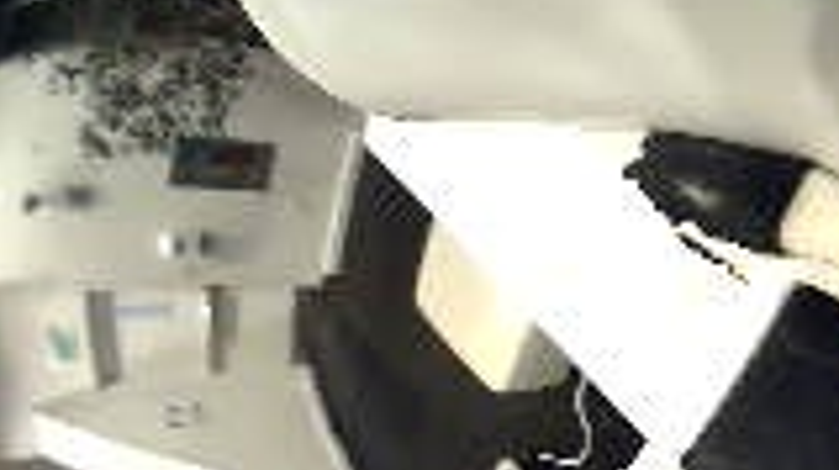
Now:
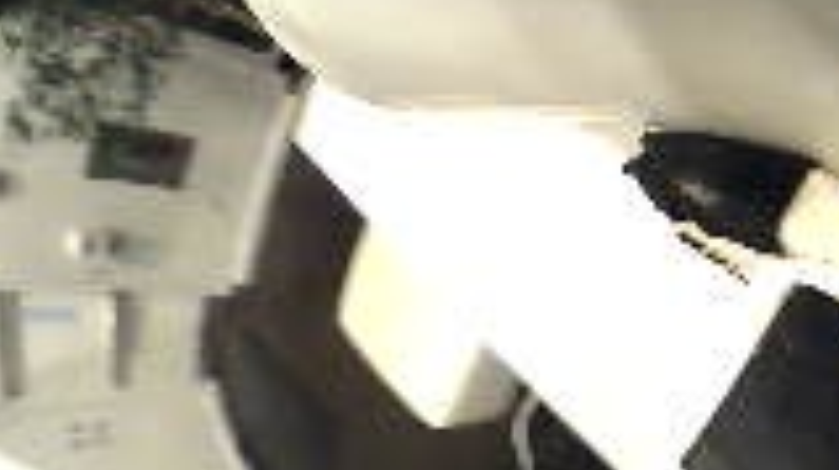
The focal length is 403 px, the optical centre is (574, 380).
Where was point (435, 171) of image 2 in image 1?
[475, 160]
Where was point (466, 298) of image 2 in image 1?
[501, 266]
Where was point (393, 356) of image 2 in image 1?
[460, 330]
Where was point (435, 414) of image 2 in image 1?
[500, 381]
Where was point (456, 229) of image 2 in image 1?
[492, 208]
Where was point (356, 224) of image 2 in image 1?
[425, 219]
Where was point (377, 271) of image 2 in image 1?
[446, 261]
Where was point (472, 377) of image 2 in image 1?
[527, 348]
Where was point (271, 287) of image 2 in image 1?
[358, 277]
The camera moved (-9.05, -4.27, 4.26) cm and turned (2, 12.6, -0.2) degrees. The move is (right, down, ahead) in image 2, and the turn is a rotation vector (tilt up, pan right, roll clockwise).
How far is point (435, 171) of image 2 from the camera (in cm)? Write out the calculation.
Match in image 1: (475, 160)
Lens distortion: too large to triangulate
Depth by eye ≈ 51.8 cm
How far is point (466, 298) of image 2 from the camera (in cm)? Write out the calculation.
Match in image 1: (501, 266)
Lens distortion: small
Corrected for the turn = (501, 266) rotated by (-2, -12.6, 0.2) degrees = (406, 274)
Parallax in x = 406 - 466 = -60 px
Pixels from centre = 406 - 574 = -168 px
Depth = (focal length · move right - pixels from centre · move ahead) / parallax = (403 · (-9.05) - (-168) · 4.26) / (-60) = (-3647.15 - (-715.68)) / (-60) = -2931.47 / (-60) = 48.9 cm
